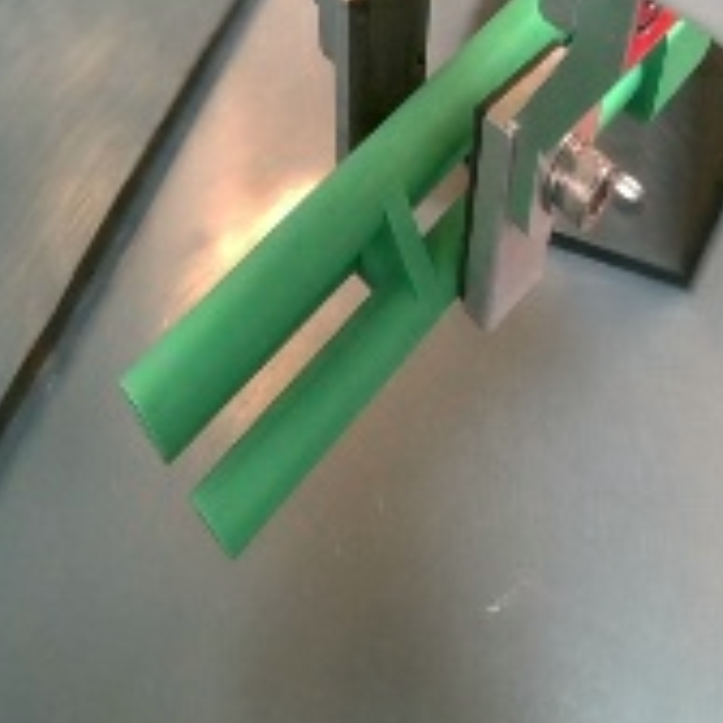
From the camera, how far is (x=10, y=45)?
9.96 inches

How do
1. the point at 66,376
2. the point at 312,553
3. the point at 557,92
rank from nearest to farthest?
the point at 557,92, the point at 312,553, the point at 66,376

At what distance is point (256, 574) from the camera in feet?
0.706

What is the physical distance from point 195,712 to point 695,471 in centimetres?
17.3

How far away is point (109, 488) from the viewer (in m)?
0.229

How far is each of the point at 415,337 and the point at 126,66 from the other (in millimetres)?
200

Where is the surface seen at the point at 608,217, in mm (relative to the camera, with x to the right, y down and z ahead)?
(100, -44, 268)

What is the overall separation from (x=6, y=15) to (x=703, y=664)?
0.293 meters

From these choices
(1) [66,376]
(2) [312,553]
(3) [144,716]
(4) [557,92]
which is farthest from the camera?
(1) [66,376]

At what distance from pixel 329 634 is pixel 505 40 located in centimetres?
13.7

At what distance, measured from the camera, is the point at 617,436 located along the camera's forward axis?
233 millimetres

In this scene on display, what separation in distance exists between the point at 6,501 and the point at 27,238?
71 mm

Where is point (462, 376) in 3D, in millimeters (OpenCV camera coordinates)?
(37, 4, 245)

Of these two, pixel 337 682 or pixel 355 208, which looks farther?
pixel 337 682

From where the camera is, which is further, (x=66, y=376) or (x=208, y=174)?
(x=208, y=174)

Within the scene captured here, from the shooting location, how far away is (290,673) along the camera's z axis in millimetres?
202

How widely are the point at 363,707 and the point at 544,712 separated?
5.3 centimetres

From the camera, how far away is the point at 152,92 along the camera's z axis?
0.950 feet

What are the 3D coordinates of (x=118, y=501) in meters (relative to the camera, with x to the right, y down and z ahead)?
(-0.080, 0.035, 0.227)

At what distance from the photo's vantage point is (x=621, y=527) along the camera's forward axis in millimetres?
219

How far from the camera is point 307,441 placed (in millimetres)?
131

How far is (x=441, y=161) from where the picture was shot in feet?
0.452
